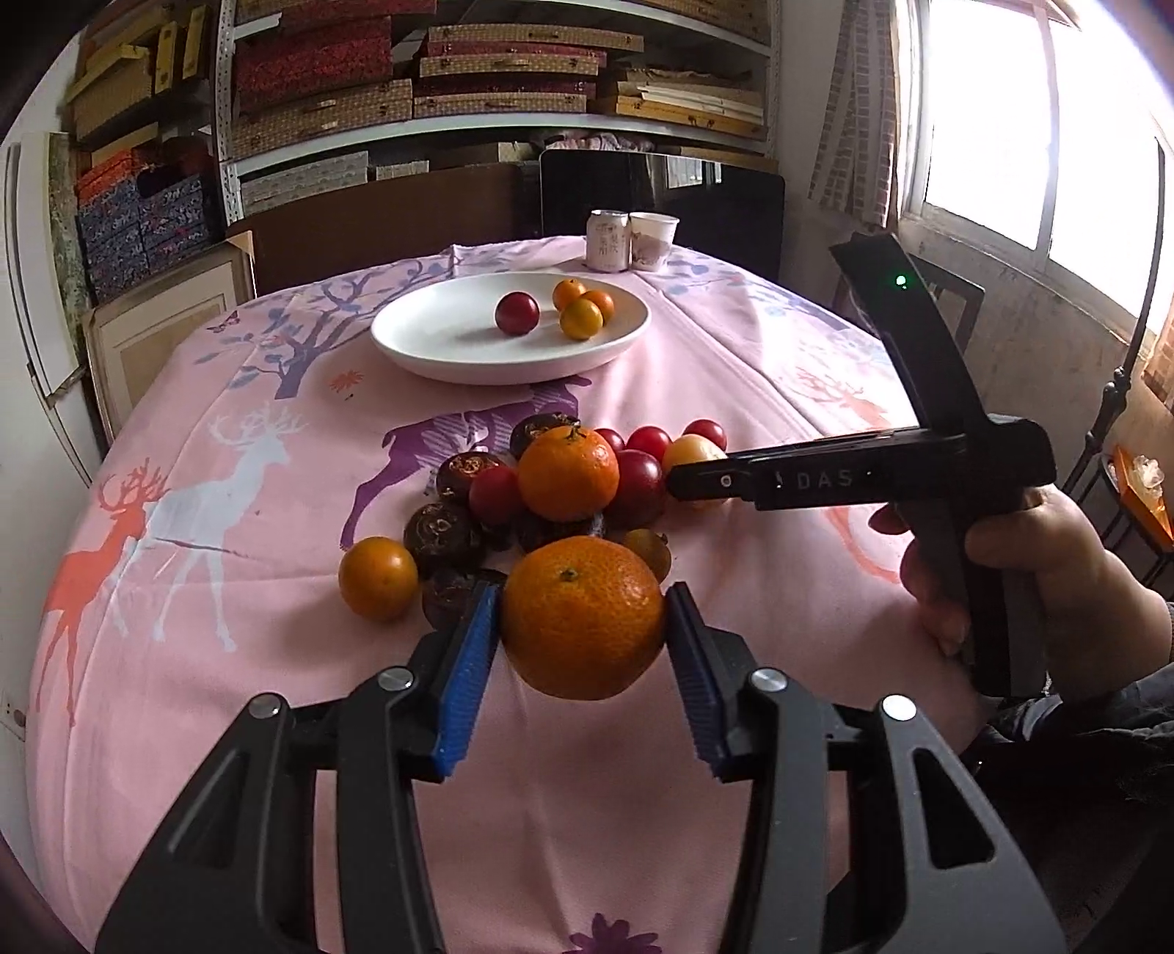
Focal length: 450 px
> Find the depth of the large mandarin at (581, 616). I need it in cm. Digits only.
10.6
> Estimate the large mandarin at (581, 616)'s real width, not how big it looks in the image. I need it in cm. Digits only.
4.2
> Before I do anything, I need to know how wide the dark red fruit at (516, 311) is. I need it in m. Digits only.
0.042
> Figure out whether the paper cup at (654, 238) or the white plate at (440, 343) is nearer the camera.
white plate
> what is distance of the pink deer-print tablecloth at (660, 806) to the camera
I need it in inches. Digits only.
5.0
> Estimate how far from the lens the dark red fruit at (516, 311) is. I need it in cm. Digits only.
39.0
